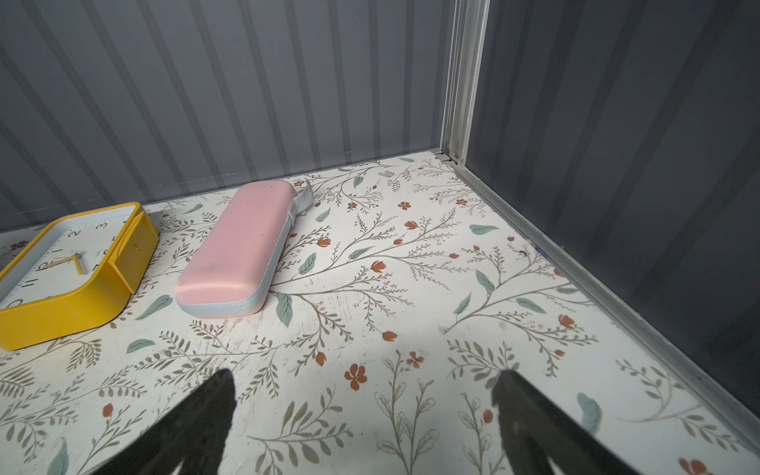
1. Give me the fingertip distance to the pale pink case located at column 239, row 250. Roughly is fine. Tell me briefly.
I'd put it at 20 cm.
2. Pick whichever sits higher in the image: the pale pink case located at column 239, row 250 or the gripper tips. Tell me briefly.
The pale pink case located at column 239, row 250 is higher in the image.
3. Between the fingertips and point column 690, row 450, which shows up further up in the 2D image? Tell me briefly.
In the 2D image, the fingertips appear further up.
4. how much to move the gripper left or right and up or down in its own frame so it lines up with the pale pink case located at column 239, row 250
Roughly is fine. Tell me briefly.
The gripper should go 12 cm left and 4 cm down.
